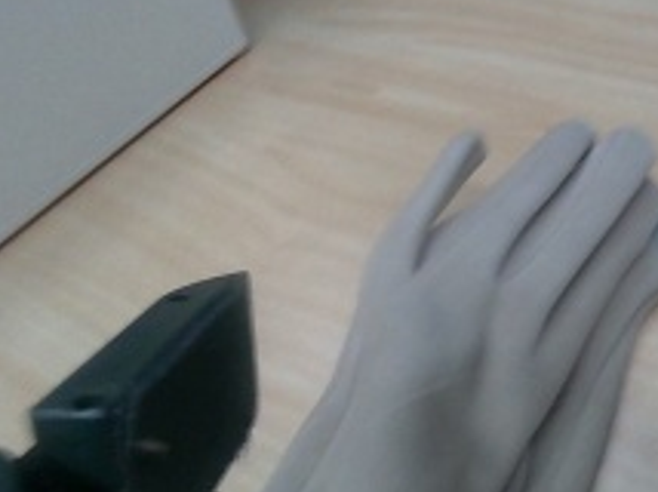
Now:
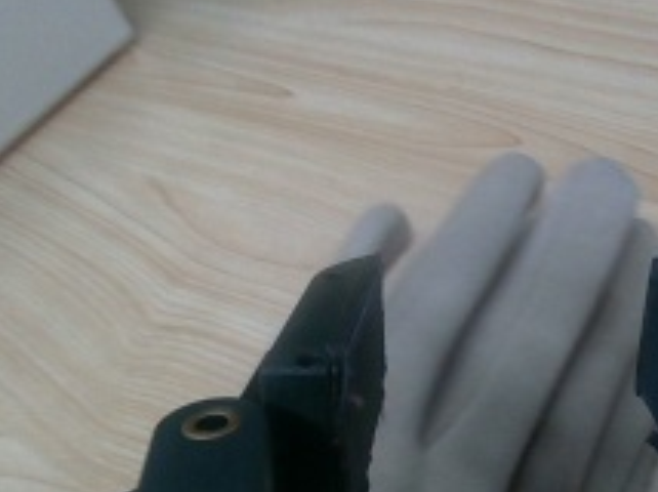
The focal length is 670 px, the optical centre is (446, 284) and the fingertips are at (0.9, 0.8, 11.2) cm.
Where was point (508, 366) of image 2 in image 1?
[562, 239]
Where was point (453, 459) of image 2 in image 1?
[516, 293]
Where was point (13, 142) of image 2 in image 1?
[157, 118]
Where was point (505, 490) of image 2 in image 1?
[546, 316]
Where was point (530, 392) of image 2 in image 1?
[573, 258]
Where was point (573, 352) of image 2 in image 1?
[604, 236]
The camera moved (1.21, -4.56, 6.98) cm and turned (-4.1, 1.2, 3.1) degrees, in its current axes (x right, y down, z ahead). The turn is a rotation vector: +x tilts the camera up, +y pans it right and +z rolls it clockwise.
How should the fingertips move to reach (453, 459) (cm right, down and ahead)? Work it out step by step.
Same point in image 1: (516, 293)
Lens distortion: small
With the camera's turn undone = (516, 293) rotated by (4.1, -1.2, -3.1) degrees = (501, 242)
Disparity in y = 242 − 459 = -217 px
Pixels from centre = 242 − 284 = -42 px
Depth = (focal length × move down − pixels from centre × move ahead) ÷ disparity = (670 × (-4.56) − (-42) × 6.98) ÷ (-217) = (-3055.2 − (-293.16)) ÷ (-217) = -2762.04 ÷ (-217) = 12.7 cm
Right of the camera = (x − centre x) × depth ÷ focal length = (453 − 446) × 12.7 ÷ 670 = 0.1 cm
Down from the camera = (y − centre y) × depth ÷ focal length = (459 − 284) × 12.7 ÷ 670 = 3.3 cm
Offset = (right, down, depth) − fingertips = (0.1, 3.3, 12.7) − (0.9, 0.8, 11.2) = (-0.8, 2.5, 1.5) cm
If I closed now, would that point be between the fingertips? no
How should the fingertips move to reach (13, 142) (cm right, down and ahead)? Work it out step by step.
Same point in image 1: (157, 118)
Lens distortion: small
With the camera's turn undone = (157, 118) rotated by (4.1, -1.2, -3.1) degrees = (124, 81)
Disparity in x = 124 − 13 = 111 px
Pixels from centre = 124 − 446 = -322 px
Depth = (focal length × move right − pixels from centre × move ahead) ÷ disparity = (670 × 1.21 − (-322) × 6.98) ÷ 111 = (810.7 − (-2247.56)) ÷ 111 = 3058.26 ÷ 111 = 27.6 cm
Right of the camera ≈ -18.0 cm
Down from the camera ≈ -5.9 cm
Offset = (right, down, depth) − fingertips = (-18.0, -5.9, 27.6) − (0.9, 0.8, 11.2) = (-18.9, -6.7, 16.4) cm
If I closed now, would that point be between the fingertips? no
